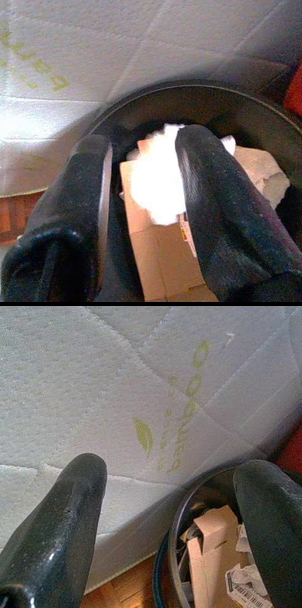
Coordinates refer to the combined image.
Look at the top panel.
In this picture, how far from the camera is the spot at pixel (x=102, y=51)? 21.5 cm, roughly.
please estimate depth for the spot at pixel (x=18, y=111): It's 26.6 cm away.
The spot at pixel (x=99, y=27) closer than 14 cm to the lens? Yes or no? no
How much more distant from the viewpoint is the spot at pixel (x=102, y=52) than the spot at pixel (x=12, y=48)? I'd say 3.0 cm.
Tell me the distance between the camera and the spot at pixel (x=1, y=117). 27.0 cm from the camera.
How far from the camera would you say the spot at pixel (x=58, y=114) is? It's about 29.0 cm away.
